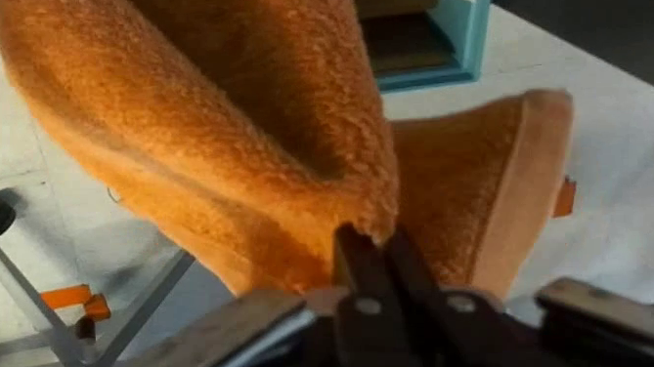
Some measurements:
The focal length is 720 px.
Q: How much more distant than the spot at pixel x=331, y=214 is the spot at pixel x=154, y=251? Answer in millimetres. Return JSON.
A: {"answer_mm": 1296}
Q: How far are the spot at pixel x=610, y=30 and the spot at pixel x=586, y=116 from each other? Answer in millimetres. Return JSON.
A: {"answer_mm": 1182}
Q: What's the distance to the spot at pixel x=610, y=30 from the camera position? Answer in millimetres. Return JSON.
A: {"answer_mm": 437}
Q: Of the spot at pixel x=645, y=208 and the spot at pixel x=436, y=353, which lies nearer to the camera? Return JSON.
A: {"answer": "spot at pixel x=436, y=353"}
Q: What depth would a depth sensor at the camera report for the spot at pixel x=586, y=116? Answer in millimetres. Return JSON.
A: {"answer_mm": 1557}
